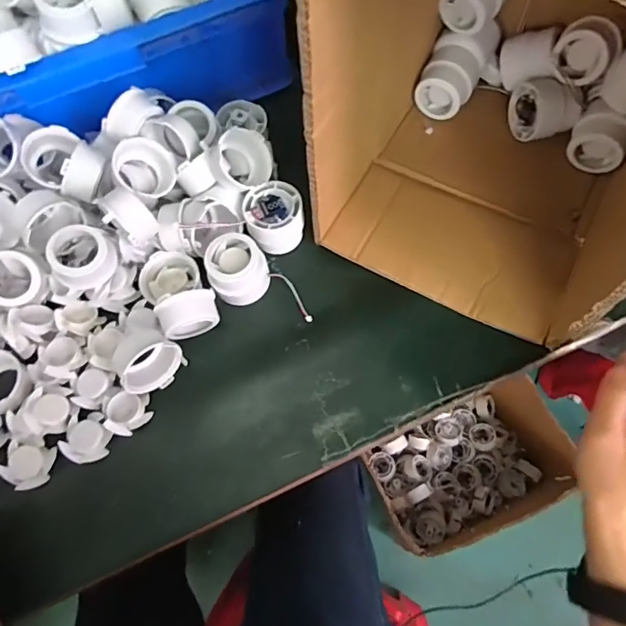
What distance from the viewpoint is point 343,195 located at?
1.479ft

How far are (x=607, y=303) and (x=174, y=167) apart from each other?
1.207 feet

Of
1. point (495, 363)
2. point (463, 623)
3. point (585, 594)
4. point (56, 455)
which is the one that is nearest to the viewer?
point (585, 594)

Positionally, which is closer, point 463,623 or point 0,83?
point 0,83

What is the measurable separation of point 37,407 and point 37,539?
4.08 inches

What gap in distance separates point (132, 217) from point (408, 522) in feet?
2.543

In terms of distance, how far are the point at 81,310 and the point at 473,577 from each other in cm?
93.0

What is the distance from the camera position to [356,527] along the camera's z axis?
560mm

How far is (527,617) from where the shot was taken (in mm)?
933

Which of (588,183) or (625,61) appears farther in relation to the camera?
(588,183)

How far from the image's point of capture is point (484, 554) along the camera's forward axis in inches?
37.91

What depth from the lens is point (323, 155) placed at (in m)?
0.358

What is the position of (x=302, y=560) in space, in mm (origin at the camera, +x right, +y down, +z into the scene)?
(-12, 286, 541)

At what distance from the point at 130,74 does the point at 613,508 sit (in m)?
0.516

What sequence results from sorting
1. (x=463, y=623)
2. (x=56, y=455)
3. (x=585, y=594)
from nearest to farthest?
(x=585, y=594) < (x=56, y=455) < (x=463, y=623)

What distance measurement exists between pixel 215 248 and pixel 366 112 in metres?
0.176

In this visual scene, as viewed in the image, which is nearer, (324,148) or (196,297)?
(324,148)

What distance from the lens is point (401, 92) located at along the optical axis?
1.525ft

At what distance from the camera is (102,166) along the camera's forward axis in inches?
16.60

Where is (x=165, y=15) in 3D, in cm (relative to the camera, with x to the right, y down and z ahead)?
(-13.2, -26.7, 42.0)

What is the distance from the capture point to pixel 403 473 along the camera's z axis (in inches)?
37.92

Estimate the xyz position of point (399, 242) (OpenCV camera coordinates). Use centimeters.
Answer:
(8.4, -6.8, 45.1)

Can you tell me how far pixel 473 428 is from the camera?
0.999 metres
